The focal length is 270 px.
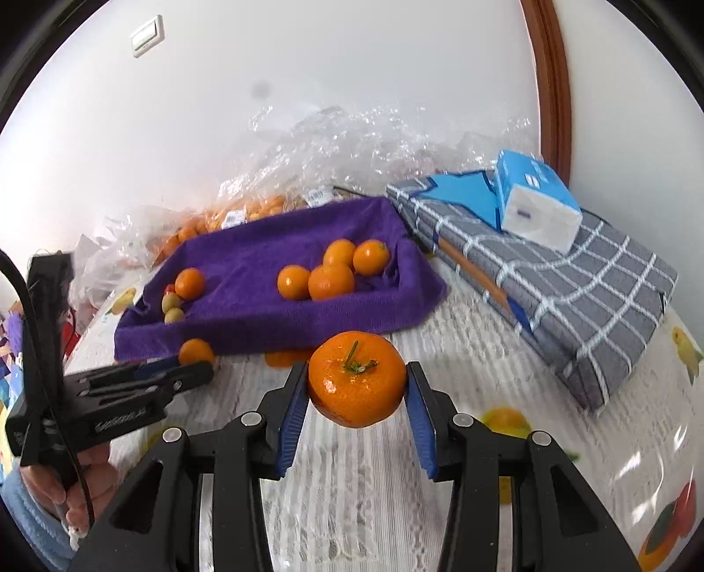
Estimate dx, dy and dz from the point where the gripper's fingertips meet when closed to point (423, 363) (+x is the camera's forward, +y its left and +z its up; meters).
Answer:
(0.056, -0.046, -0.009)

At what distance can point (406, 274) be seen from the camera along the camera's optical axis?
0.21 m

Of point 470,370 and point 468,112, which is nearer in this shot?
point 470,370

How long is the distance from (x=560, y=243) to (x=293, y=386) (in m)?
0.29

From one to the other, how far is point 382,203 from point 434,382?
9.47 inches

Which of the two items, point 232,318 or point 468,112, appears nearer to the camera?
point 232,318

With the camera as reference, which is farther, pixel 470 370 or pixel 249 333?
pixel 249 333

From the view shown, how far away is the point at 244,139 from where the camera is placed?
0.42 m

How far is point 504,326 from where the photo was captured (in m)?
0.19

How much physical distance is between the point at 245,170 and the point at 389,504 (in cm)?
55.1

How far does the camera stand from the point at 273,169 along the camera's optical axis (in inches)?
17.20

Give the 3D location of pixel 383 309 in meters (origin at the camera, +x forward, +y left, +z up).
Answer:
(0.195, -0.019, -0.008)

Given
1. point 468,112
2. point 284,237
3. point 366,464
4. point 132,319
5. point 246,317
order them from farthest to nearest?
1. point 468,112
2. point 284,237
3. point 132,319
4. point 246,317
5. point 366,464

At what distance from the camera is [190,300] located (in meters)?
0.29

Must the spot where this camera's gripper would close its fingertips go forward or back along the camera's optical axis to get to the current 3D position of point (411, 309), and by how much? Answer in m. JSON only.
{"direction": "forward", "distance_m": 0.068}

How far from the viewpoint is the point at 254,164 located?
0.45 m

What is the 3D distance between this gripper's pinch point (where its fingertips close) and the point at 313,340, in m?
0.09

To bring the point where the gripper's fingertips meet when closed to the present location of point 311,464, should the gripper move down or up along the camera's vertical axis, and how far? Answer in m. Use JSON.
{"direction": "down", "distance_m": 0.065}

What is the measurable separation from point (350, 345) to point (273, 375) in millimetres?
117

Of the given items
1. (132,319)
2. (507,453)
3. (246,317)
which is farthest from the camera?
(132,319)

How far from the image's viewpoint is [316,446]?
151 mm

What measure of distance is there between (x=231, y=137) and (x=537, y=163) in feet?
1.72

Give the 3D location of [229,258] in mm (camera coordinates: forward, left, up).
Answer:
(357, 185, 58)

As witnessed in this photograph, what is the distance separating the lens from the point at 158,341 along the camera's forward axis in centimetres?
21.7

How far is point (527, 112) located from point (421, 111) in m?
0.24

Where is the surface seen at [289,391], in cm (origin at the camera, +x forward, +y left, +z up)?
(9.2, 2.4, -3.3)

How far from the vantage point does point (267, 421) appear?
3.00 inches
